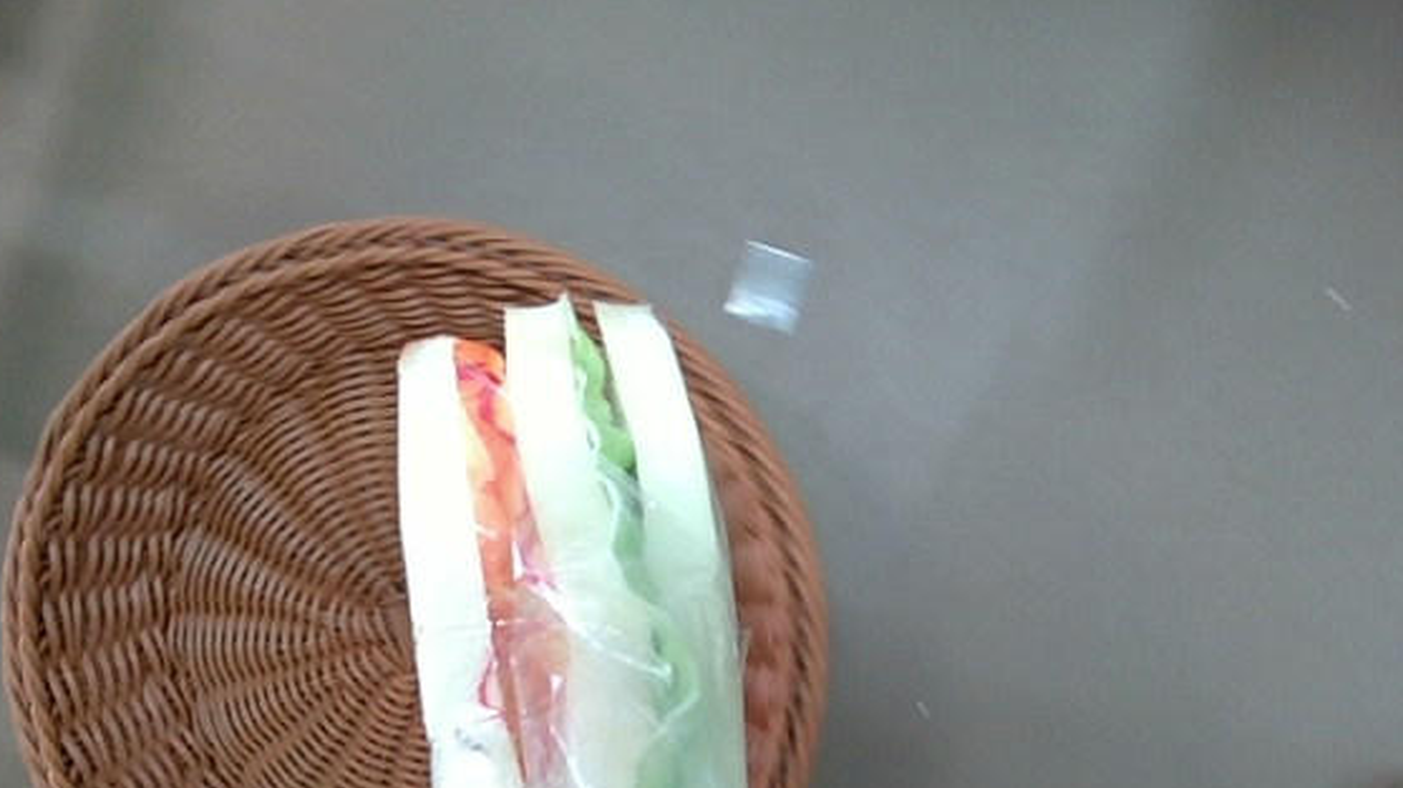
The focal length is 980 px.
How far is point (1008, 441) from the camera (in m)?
0.38
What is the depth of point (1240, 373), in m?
0.37
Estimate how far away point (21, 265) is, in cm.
39.4
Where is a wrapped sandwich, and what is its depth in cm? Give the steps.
Location: (575, 728)
Edges: (423, 720), (742, 686)
Span in pixels = √((742 - 423)² + (720 - 686)²) = 321 px
True span ≈ 3.9 cm
Distance = focal length · true span / span in pixels = 980 · 3.9 / 321 = 11.9 cm
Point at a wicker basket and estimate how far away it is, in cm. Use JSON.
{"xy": [190, 653], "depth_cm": 38.8}
